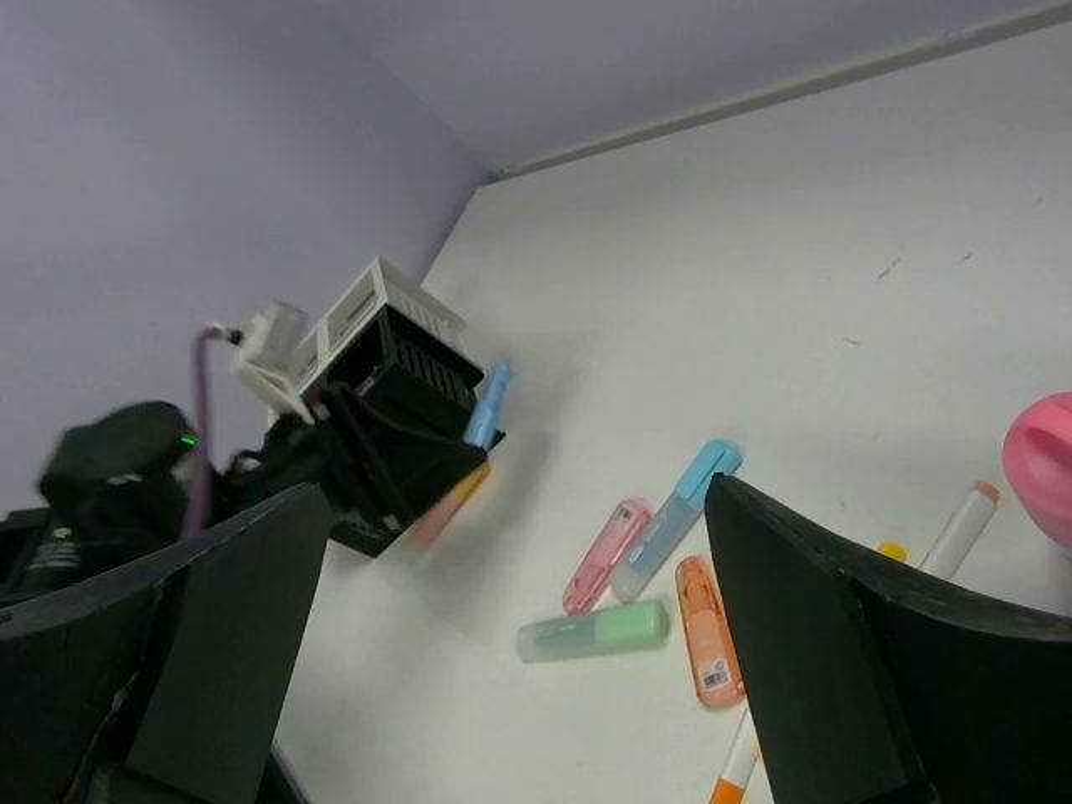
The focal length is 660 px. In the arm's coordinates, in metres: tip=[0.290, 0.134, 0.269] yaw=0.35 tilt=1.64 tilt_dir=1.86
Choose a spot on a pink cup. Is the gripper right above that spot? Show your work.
Pink cup: pixel (1035, 456)
Where the gripper would land: (898, 758)
Offset right in the image: about 0.098 m
Offset up in the image: about 0.035 m
Image right, in the arm's axes = (cos(yaw), sin(yaw)) = (cos(0.35), sin(0.35)) = (0.939, 0.343)
Image up, in the arm's axes = (-sin(yaw), cos(yaw)) = (-0.343, 0.939)
Move = offset right * image right + offset up * image up = 0.098 * (0.939, 0.343) + 0.035 * (-0.343, 0.939) = (0.080, 0.066) m
Goal = tip + move = (0.290, 0.134) + (0.080, 0.066) = (0.370, 0.200) m
Length of the move = sqrt(0.080^2 + 0.066^2) = 0.104 m
Lined up (within 0.02 m)? 0.104 >= 0.02, so no
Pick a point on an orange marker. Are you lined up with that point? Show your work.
Orange marker: pixel (712, 657)
Where the gripper would land: (898, 758)
Offset right in the image: about -0.069 m
Offset up in the image: about 0.061 m
Image right, in the arm's axes = (cos(yaw), sin(yaw)) = (cos(0.35), sin(0.35)) = (0.939, 0.343)
Image up, in the arm's axes = (-sin(yaw), cos(yaw)) = (-0.343, 0.939)
Move = offset right * image right + offset up * image up = -0.069 * (0.939, 0.343) + 0.061 * (-0.343, 0.939) = (-0.086, 0.034) m
Goal = tip + move = (0.290, 0.134) + (-0.086, 0.034) = (0.204, 0.168) m
Length of the move = sqrt((-0.086)^2 + 0.034^2) = 0.092 m
Lined up (within 0.02 m)? 0.092 >= 0.02, so no
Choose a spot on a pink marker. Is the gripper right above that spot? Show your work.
Pink marker: pixel (630, 518)
Where the gripper would land: (898, 758)
Offset right in the image: about -0.109 m
Offset up in the image: about 0.169 m
Image right, in the arm's axes = (cos(yaw), sin(yaw)) = (cos(0.35), sin(0.35)) = (0.939, 0.343)
Image up, in the arm's axes = (-sin(yaw), cos(yaw)) = (-0.343, 0.939)
Move = offset right * image right + offset up * image up = -0.109 * (0.939, 0.343) + 0.169 * (-0.343, 0.939) = (-0.160, 0.121) m
Goal = tip + move = (0.290, 0.134) + (-0.160, 0.121) = (0.130, 0.255) m
Length of the move = sqrt((-0.160)^2 + 0.121^2) = 0.201 m
Lined up (within 0.02 m)? 0.201 >= 0.02, so no
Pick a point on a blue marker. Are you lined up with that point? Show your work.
Blue marker: pixel (721, 459)
Where the gripper would land: (898, 758)
Offset right in the image: about -0.036 m
Offset up in the image: about 0.174 m
Image right, in the arm's axes = (cos(yaw), sin(yaw)) = (cos(0.35), sin(0.35)) = (0.939, 0.343)
Image up, in the arm's axes = (-sin(yaw), cos(yaw)) = (-0.343, 0.939)
Move = offset right * image right + offset up * image up = -0.036 * (0.939, 0.343) + 0.174 * (-0.343, 0.939) = (-0.093, 0.151) m
Goal = tip + move = (0.290, 0.134) + (-0.093, 0.151) = (0.197, 0.285) m
Length of the move = sqrt((-0.093)^2 + 0.151^2) = 0.177 m
Lined up (within 0.02 m)? 0.177 >= 0.02, so no
